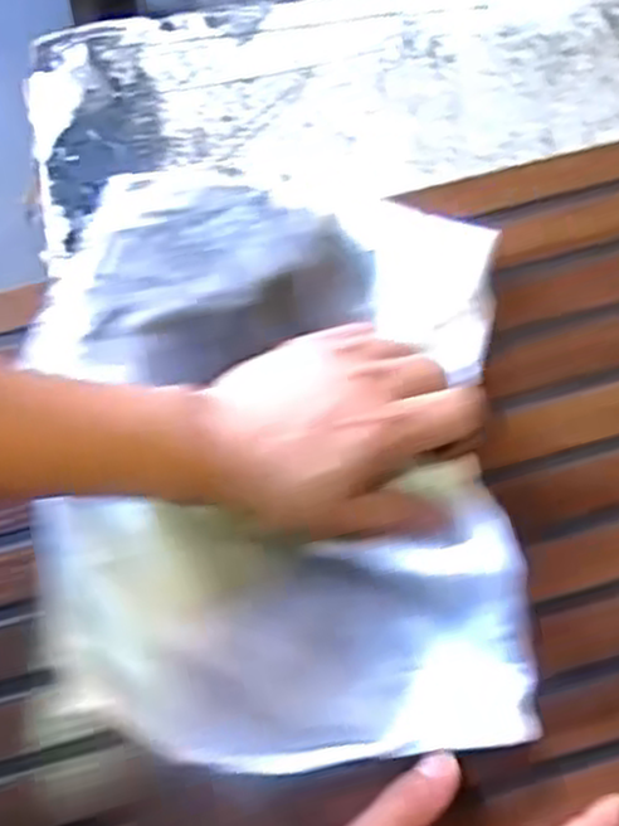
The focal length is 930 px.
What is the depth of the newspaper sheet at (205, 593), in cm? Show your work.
Endpoints: (280, 184), (280, 776)
Physical size ~ 27.3 cm
Apparent size = 776 - 184 = 592 px
Distance from the camera = focal length * physical size / apparent size = 930 * 27.3 / 592 = 42.9 cm
